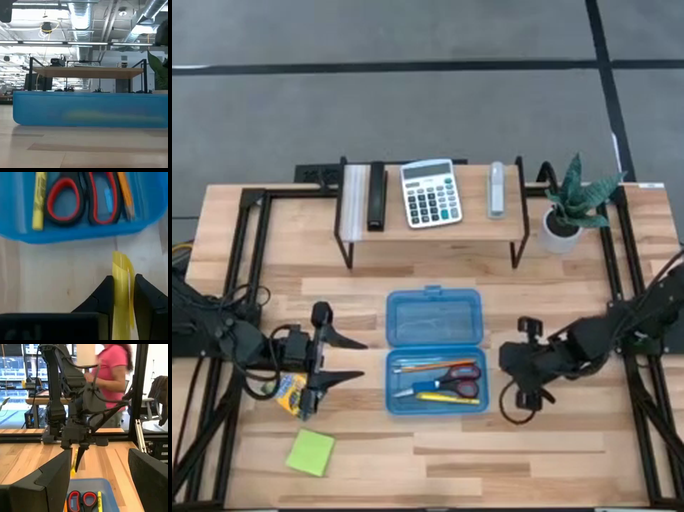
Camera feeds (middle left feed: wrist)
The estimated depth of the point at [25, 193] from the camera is 0.159 m.
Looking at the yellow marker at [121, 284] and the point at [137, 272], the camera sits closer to the yellow marker at [121, 284].
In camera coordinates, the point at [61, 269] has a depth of 0.146 m.
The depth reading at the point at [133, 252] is 0.141 m.
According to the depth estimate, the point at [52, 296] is 0.143 m from the camera.
